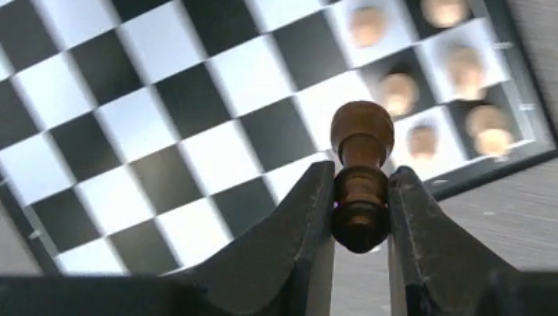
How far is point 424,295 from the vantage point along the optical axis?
68 mm

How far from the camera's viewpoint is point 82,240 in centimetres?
34.3

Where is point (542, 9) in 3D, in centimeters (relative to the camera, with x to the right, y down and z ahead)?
(12.5, -7.0, 26.5)

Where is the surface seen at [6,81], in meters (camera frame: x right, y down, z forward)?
(-0.135, -0.039, 0.320)

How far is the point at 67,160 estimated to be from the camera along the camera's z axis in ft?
1.08

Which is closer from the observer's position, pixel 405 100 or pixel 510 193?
pixel 405 100

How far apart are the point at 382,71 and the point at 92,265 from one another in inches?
7.51

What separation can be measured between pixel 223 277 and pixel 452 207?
0.25m

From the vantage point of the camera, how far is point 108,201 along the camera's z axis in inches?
13.03

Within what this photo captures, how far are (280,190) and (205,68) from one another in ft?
0.23

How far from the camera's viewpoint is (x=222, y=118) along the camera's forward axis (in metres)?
0.30

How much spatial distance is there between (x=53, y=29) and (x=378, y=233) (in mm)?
233

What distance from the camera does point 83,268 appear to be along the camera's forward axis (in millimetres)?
349

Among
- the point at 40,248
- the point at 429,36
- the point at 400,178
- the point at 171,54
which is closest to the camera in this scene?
the point at 400,178

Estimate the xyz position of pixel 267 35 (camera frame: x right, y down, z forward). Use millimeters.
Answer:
(-5, -58, 282)

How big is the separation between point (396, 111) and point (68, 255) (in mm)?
196

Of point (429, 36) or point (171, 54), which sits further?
point (171, 54)

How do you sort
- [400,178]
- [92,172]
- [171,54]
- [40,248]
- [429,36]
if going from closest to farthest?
1. [400,178]
2. [429,36]
3. [171,54]
4. [92,172]
5. [40,248]

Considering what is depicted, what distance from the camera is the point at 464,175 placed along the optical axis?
0.935 feet

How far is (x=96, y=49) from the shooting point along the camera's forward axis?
0.30 metres

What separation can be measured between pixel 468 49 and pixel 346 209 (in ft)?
0.54

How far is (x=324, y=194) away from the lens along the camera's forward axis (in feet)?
0.39

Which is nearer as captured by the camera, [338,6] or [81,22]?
[338,6]
